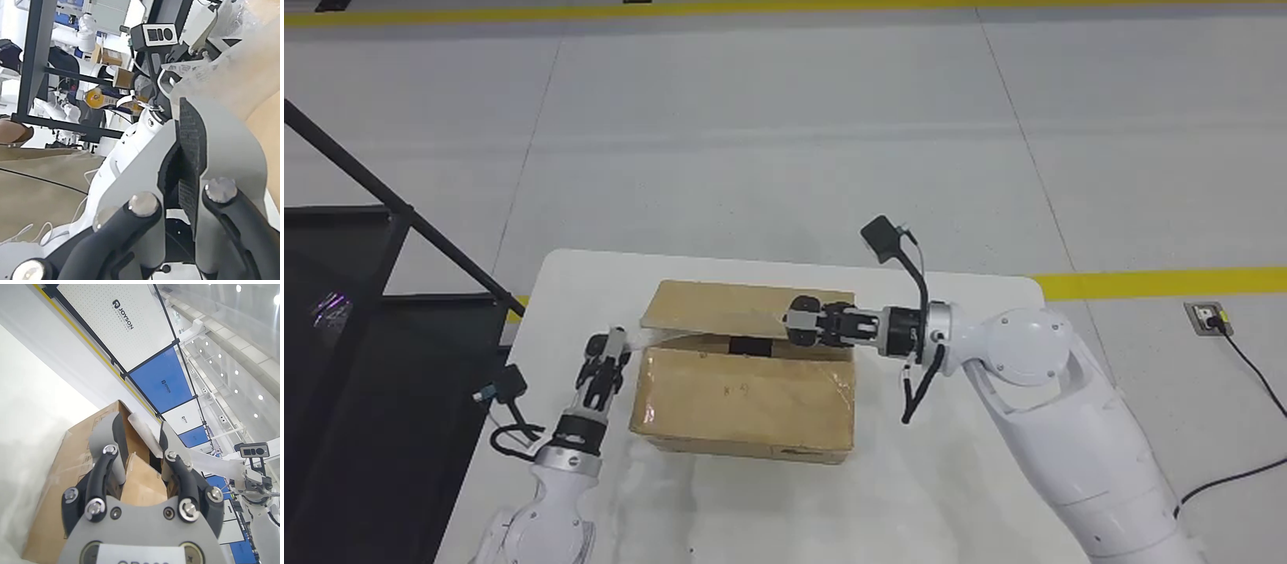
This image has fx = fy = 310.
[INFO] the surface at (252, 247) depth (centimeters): 7
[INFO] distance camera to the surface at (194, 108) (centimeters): 10
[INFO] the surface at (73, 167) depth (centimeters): 100
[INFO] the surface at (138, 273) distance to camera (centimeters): 9
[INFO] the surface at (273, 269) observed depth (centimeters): 7
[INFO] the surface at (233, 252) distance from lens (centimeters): 8
